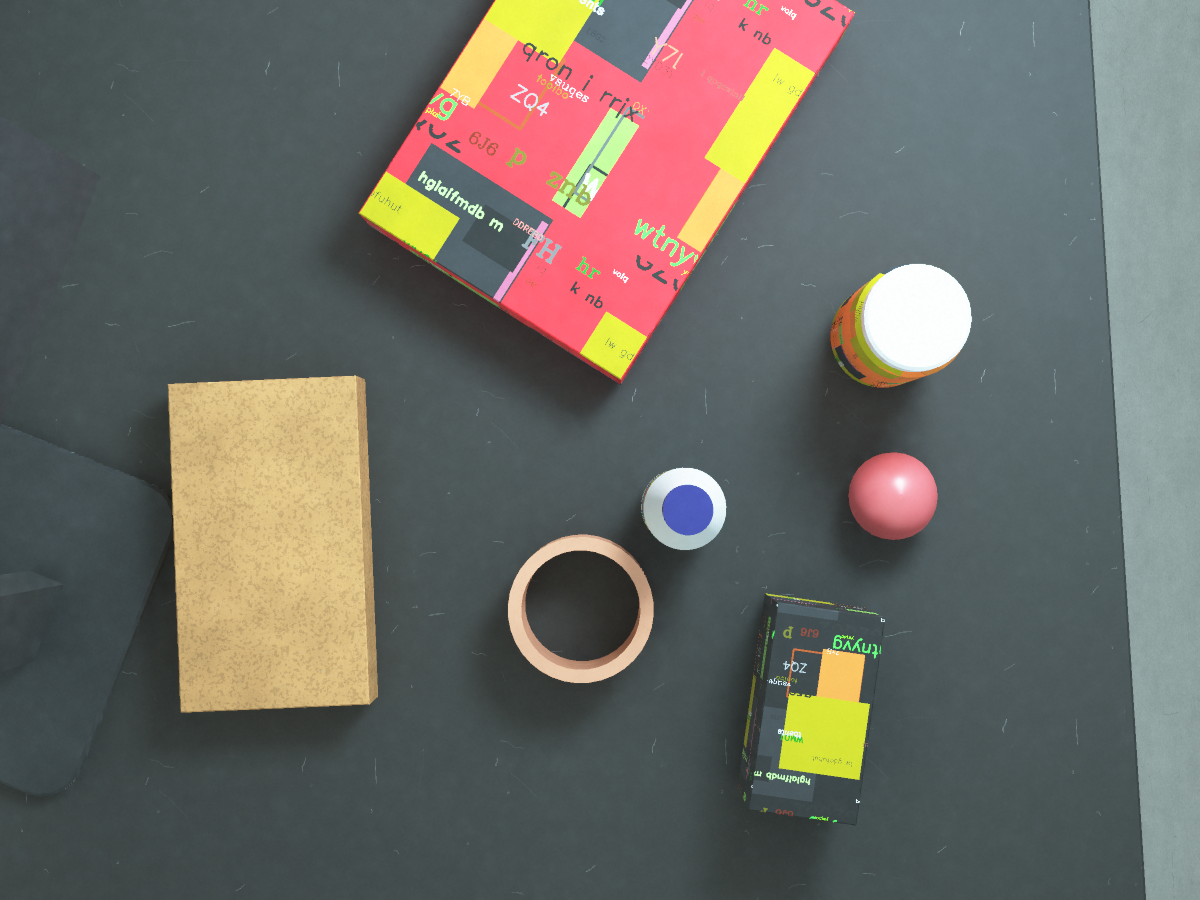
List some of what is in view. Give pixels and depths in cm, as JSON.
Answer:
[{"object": "bottle", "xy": [683, 508], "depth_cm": 92.4}, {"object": "box", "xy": [810, 709], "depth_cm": 96.5}]

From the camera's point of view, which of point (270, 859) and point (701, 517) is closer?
point (701, 517)

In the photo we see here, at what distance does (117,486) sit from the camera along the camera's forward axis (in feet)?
3.406

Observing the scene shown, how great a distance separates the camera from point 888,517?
993 mm

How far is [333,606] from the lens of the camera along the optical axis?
1006 mm

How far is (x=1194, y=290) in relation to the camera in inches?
51.34

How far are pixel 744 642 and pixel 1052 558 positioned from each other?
21.3 centimetres

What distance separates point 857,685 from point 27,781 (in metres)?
0.546

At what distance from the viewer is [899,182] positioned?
41.32 inches

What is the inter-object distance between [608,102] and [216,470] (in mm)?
345

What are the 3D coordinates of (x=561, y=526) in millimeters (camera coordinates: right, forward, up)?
(-26, 1046, -51)

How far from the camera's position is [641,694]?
104.4 cm

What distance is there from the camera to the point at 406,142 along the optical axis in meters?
0.999

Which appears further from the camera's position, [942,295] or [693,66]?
[693,66]

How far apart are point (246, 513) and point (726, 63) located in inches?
16.59

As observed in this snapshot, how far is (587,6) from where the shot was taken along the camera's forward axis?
1000 millimetres

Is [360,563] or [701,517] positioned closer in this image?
[701,517]

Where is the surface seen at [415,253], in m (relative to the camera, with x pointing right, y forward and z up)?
(-0.122, 1.036, 0.130)
